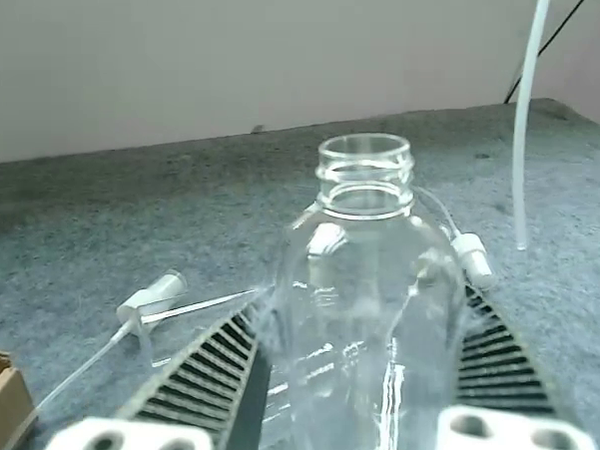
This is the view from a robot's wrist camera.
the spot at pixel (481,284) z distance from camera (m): 0.312
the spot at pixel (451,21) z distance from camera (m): 0.534
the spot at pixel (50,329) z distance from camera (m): 0.259
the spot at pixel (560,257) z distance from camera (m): 0.357
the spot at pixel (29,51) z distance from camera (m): 0.369
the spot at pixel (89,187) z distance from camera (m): 0.382
